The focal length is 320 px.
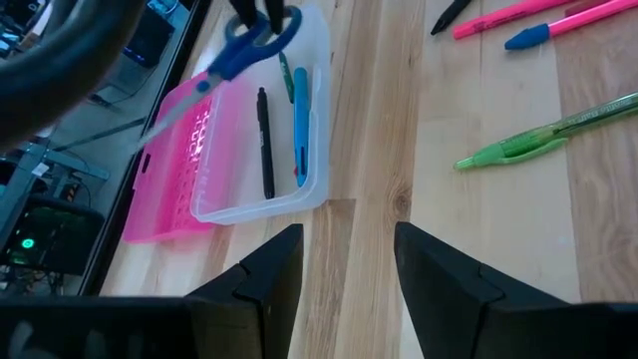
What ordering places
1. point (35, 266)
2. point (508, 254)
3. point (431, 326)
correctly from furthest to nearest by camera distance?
point (35, 266) > point (508, 254) > point (431, 326)

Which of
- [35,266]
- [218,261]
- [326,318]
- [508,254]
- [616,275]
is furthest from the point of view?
[35,266]

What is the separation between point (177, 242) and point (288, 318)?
0.311 metres

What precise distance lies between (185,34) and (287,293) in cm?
59.0

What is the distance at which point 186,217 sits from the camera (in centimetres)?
35.7

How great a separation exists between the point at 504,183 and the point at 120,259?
1.428 ft

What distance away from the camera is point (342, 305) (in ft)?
0.719

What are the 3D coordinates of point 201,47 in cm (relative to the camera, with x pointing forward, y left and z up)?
(52.4, 19.5, 22.1)

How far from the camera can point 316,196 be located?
250 mm

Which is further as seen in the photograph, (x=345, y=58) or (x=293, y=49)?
(x=293, y=49)

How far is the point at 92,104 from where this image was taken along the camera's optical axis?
3.669 metres

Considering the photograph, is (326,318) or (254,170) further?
(254,170)

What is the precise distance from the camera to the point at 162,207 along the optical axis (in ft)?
1.286

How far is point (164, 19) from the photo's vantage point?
308.2 centimetres

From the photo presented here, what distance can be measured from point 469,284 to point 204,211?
27.2cm

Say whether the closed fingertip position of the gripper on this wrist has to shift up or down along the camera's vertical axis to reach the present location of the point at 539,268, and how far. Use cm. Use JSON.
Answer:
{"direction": "down", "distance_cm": 2.6}

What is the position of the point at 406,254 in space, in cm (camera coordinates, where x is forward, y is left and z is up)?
(9.2, -2.4, -2.0)

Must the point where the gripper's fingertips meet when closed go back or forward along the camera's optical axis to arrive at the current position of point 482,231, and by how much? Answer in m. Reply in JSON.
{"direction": "forward", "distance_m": 0.079}

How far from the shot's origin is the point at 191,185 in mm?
374

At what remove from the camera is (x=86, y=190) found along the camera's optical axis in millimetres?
2707

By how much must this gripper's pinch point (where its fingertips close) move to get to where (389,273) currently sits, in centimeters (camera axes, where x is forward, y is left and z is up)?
(10.0, -3.4, -4.0)

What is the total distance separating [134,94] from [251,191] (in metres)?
3.395

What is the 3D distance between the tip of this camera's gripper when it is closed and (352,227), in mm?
130

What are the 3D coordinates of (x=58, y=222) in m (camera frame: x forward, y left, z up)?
(2.238, 1.842, -0.279)

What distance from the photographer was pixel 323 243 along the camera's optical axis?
247 millimetres

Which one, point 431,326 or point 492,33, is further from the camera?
point 492,33

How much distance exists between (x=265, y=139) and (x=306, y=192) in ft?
0.359
